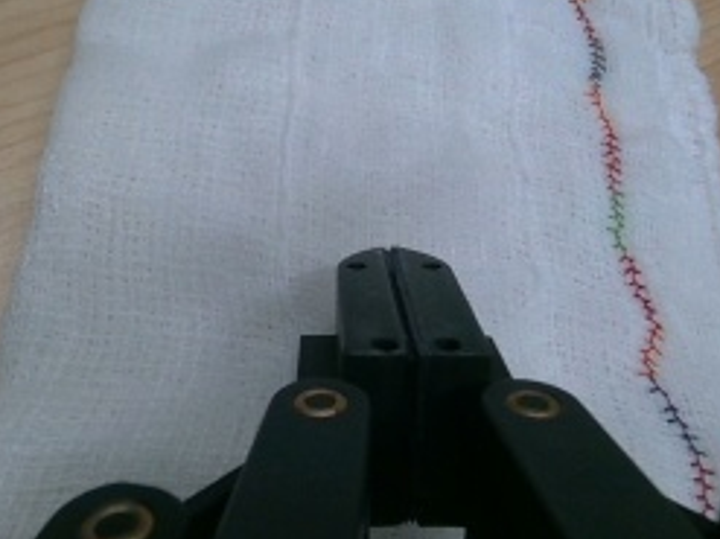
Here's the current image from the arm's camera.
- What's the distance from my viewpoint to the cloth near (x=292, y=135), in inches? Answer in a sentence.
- The estimated depth of the cloth near (x=292, y=135) from the camera is 5.3 inches.
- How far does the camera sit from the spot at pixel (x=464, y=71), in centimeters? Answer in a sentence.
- In camera coordinates, the spot at pixel (x=464, y=71) has a depth of 14.8 centimeters.
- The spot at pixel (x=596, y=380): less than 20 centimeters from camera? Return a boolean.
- true
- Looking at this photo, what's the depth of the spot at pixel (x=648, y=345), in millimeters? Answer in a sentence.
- The distance between the lens and the spot at pixel (x=648, y=345) is 131 millimeters.
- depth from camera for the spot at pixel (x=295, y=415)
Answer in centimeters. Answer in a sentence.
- Along the camera's viewing axis, the spot at pixel (x=295, y=415) is 6.8 centimeters out.
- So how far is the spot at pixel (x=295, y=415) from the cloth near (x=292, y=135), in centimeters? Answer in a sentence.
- Measured in 3D, the distance from the spot at pixel (x=295, y=415) to the cloth near (x=292, y=135) is 8.0 centimeters.
